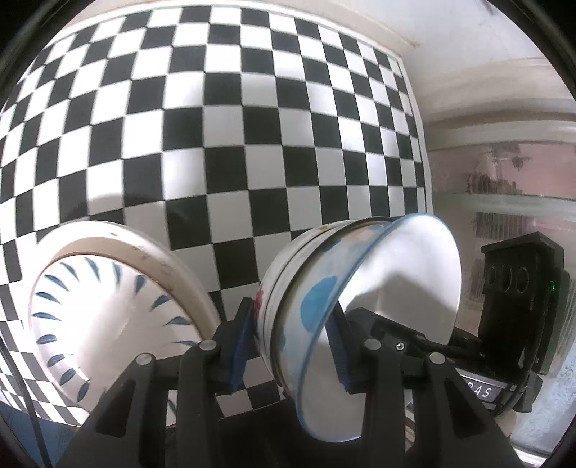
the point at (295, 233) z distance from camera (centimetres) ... 21.0
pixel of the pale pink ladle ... Pale pink ladle not visible.
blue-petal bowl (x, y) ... (108, 317)
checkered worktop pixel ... (252, 126)
